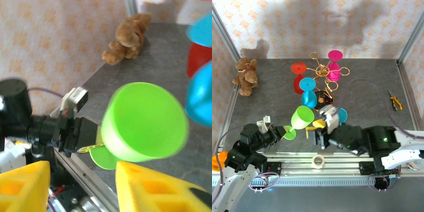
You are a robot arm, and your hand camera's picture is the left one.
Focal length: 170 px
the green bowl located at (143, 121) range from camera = 172 mm
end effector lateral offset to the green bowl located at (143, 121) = right by 60 mm
